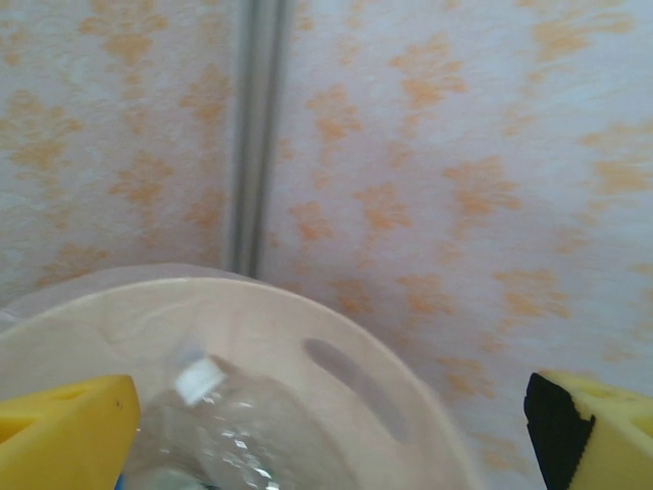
### depth of the spot at pixel (575, 93)
Round it.
24 cm.

### Can you tell if the spot at pixel (262, 463) is closer to the camera than the spot at pixel (439, 435)?
No.

### How far is the spot at pixel (223, 421) from where the picture was taken? Round it.
28 cm.

### What's the distance from my viewpoint to the spot at pixel (182, 475)? Round it.
26 cm.

### how far is the spot at pixel (428, 288) from the spot at pixel (223, 421) in real life
Round it.
21 cm.

### Find the depth of the spot at pixel (471, 410). Round it.
41 cm.

### I'd like the distance from the camera to the spot at pixel (428, 288). Round it.
38 cm.

### Compute the norm of the vector from the spot at pixel (439, 435) to the spot at pixel (182, 475). Round it.
17 cm.

